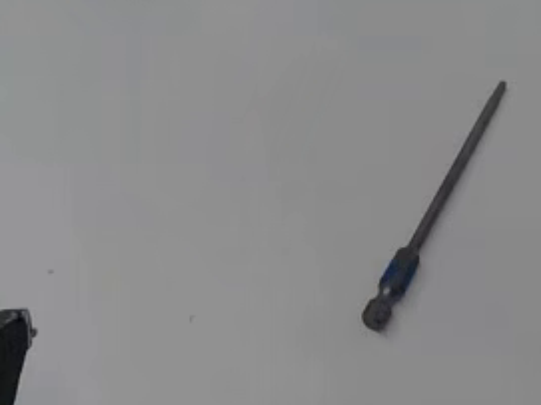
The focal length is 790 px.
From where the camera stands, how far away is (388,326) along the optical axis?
21.0cm

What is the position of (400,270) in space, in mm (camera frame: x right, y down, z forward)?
(35, 19, 216)

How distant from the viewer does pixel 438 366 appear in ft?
0.667

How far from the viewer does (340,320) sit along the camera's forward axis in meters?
0.210

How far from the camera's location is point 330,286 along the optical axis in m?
0.215

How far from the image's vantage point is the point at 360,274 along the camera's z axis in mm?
218

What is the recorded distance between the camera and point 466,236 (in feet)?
0.741

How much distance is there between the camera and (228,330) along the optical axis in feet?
0.679

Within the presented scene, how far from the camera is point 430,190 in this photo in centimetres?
23.3

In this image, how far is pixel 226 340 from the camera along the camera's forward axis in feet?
0.673
